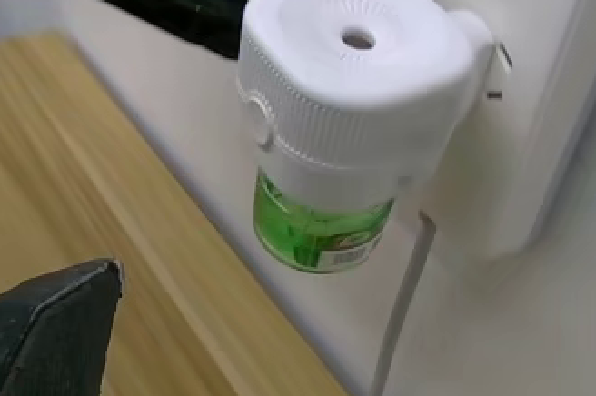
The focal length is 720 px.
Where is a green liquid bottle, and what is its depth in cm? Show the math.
Pixel: (313, 240)
Edges: (255, 216), (377, 243)
Apparent size = √((377 - 255)² + (243 - 216)²) = 125 px
Actual size ≈ 3.9 cm
Distance from the camera = focal length × actual size / apparent size = 720 × 3.9 / 125 = 22.5 cm
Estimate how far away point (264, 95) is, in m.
0.183
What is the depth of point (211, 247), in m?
0.475
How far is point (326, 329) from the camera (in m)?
0.426
